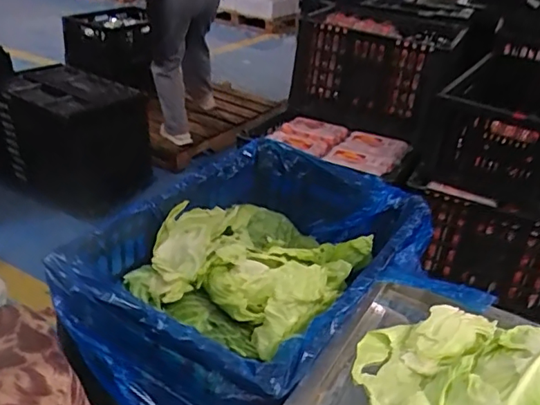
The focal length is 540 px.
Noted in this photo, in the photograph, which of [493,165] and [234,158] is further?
[493,165]

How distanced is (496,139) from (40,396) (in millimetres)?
1149

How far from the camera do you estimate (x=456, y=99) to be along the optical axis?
125.6cm

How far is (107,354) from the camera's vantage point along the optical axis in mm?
585

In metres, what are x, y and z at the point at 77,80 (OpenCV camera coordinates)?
(-0.813, -0.514, 2.257)

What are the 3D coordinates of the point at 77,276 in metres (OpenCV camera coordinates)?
(-0.218, 0.083, 0.607)

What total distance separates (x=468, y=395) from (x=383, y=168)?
96.4 centimetres

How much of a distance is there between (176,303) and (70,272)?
0.16 meters

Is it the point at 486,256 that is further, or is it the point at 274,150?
the point at 486,256

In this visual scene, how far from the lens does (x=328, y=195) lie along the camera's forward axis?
2.983 feet

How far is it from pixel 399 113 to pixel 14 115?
1466mm

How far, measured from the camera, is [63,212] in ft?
7.15

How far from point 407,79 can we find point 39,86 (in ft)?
4.72

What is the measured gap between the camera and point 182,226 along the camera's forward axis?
809 millimetres

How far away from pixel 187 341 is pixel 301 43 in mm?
1228

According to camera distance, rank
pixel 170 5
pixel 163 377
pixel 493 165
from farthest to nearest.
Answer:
pixel 170 5, pixel 493 165, pixel 163 377

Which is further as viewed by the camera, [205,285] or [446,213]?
[446,213]

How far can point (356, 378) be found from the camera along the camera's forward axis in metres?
0.57

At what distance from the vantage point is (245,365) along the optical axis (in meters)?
0.52

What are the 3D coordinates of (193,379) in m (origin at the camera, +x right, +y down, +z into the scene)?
(-0.079, 0.183, 0.555)

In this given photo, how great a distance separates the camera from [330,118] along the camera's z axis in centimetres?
164.7

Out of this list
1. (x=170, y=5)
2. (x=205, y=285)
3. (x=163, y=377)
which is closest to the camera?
(x=163, y=377)

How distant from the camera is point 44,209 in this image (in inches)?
85.28
